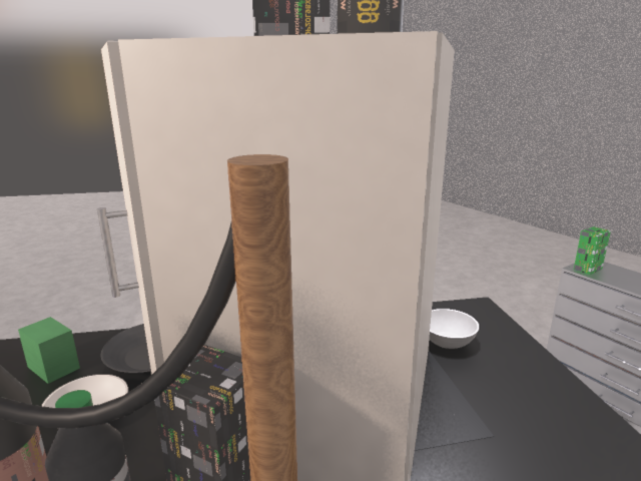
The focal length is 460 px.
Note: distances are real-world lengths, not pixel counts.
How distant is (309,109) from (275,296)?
0.688ft

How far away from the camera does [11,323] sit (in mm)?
2363

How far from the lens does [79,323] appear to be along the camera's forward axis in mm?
2360

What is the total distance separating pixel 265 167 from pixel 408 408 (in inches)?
13.33

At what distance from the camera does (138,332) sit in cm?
87.7

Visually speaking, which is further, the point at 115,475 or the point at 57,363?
the point at 57,363

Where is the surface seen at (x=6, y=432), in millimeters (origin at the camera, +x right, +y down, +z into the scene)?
(-284, 173, 419)

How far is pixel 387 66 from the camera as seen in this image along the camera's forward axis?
35.6cm

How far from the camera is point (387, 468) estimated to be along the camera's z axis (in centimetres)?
48.7

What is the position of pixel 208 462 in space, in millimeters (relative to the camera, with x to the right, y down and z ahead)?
(-103, 205, 429)

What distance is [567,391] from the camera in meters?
0.736

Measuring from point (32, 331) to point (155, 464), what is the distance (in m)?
0.344

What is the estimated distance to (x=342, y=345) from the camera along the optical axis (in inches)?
17.80

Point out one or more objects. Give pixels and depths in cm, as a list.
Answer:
- block [49,349]: 75.1 cm
- bottle [86,448]: 42.4 cm
- bowl [452,328]: 89.8 cm

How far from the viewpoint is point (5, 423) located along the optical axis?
41.7cm

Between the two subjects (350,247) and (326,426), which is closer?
(350,247)

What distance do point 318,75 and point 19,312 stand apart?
2692 millimetres

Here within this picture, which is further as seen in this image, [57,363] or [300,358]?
[57,363]
